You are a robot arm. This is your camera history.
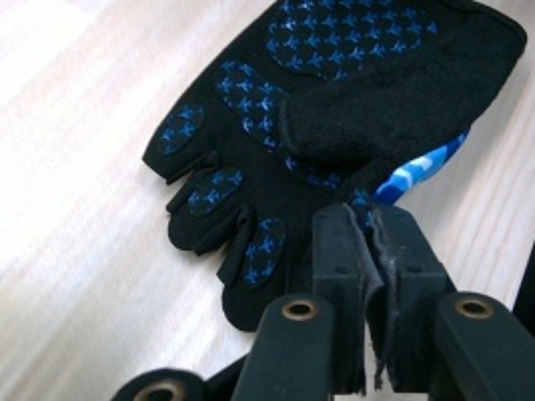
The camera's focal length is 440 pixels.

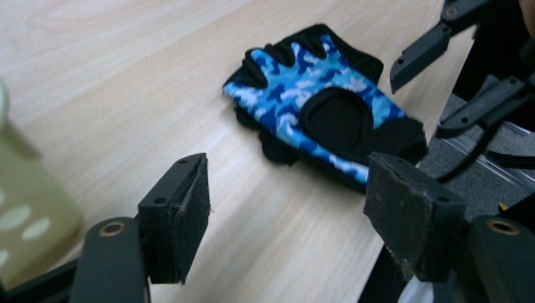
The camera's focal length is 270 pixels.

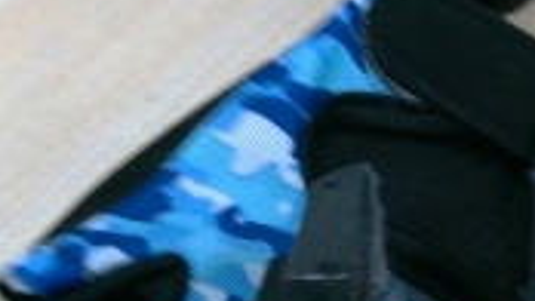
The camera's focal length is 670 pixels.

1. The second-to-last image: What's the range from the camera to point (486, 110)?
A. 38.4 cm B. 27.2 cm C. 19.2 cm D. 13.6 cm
D
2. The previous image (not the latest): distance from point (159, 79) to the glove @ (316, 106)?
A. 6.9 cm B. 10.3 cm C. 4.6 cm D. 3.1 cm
B
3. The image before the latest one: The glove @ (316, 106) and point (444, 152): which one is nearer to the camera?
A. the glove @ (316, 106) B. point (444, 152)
A
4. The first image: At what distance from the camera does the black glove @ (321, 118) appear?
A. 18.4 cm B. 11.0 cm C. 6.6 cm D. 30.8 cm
B
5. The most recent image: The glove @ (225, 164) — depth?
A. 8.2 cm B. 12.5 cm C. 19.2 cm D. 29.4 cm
B
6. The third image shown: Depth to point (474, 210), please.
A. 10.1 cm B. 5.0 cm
A
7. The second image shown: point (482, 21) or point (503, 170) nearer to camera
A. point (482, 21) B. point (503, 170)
A
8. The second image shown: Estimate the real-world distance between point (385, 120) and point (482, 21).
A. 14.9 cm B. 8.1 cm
B
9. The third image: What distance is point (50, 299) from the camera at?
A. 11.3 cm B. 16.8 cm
A
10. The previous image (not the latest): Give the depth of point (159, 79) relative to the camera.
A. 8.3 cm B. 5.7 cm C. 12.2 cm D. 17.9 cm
D
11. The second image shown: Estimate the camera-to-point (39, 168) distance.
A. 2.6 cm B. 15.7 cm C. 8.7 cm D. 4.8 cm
C
